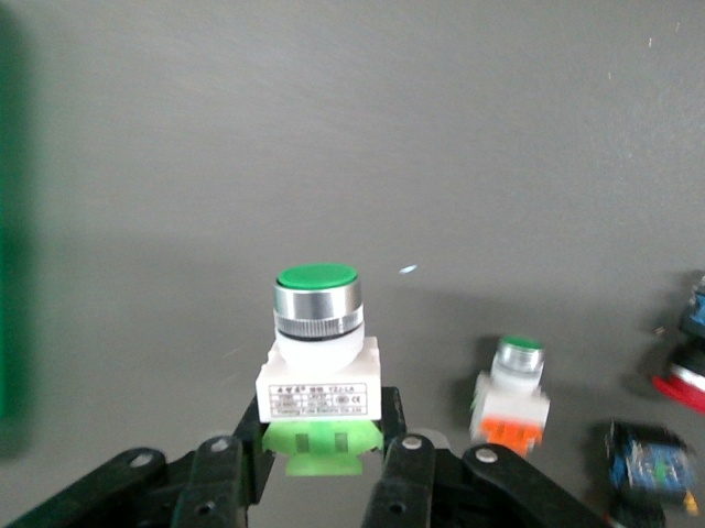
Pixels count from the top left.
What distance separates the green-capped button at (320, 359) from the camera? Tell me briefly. It's 5.0 in away.
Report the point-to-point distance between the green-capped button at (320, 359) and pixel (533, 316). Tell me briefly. They're about 7.1 in apart.
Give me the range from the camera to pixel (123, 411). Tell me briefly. Maybe 12.2 in.
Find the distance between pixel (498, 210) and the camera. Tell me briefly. It's about 10.0 in away.
